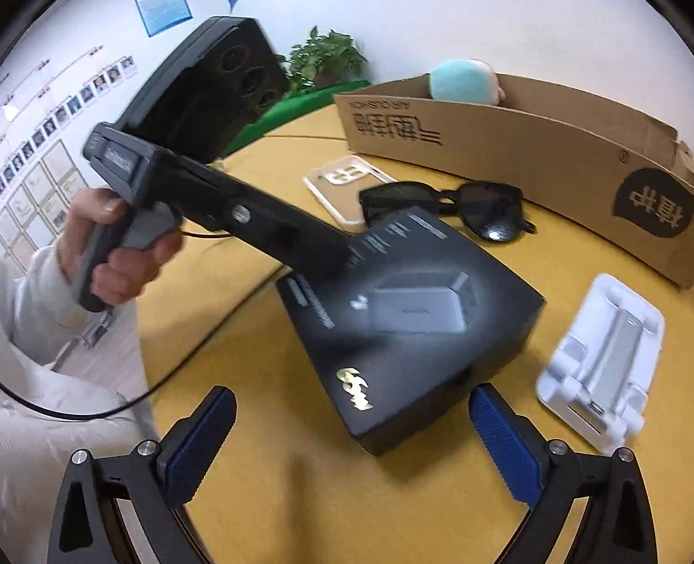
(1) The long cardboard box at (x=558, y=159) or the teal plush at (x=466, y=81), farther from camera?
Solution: teal plush
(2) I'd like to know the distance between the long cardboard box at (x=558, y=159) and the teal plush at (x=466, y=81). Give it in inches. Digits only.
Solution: 10
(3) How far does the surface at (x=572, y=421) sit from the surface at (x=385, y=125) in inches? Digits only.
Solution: 12
